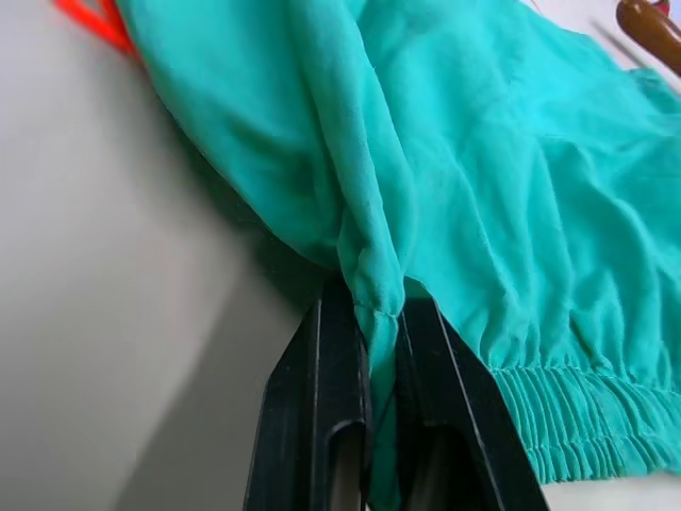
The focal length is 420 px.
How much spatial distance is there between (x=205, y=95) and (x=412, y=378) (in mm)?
70

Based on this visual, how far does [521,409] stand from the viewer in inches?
3.91

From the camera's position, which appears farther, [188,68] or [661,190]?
[661,190]

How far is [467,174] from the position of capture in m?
0.118

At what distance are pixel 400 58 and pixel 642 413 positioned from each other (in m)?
0.118

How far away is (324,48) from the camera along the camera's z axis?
3.18 inches

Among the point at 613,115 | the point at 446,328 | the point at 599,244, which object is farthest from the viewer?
the point at 613,115

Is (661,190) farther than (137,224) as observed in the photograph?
Yes

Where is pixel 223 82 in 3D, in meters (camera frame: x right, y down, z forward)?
(-0.025, -0.037, 0.089)

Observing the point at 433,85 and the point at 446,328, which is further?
the point at 433,85

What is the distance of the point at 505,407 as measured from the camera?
0.061 m

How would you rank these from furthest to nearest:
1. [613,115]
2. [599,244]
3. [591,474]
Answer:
1. [613,115]
2. [599,244]
3. [591,474]

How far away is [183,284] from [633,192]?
0.612ft

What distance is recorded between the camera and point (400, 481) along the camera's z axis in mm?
64

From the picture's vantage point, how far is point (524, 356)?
108 millimetres

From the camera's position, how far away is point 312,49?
3.22 inches

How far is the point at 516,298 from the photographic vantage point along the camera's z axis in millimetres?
109

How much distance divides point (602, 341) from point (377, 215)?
95 mm

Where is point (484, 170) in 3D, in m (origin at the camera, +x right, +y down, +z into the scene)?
(0.042, -0.024, 0.120)

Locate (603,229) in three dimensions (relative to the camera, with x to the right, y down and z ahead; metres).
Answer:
(0.093, -0.009, 0.146)

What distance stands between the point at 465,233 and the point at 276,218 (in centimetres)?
5.0

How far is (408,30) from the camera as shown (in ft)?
0.393

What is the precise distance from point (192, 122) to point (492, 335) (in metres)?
0.085
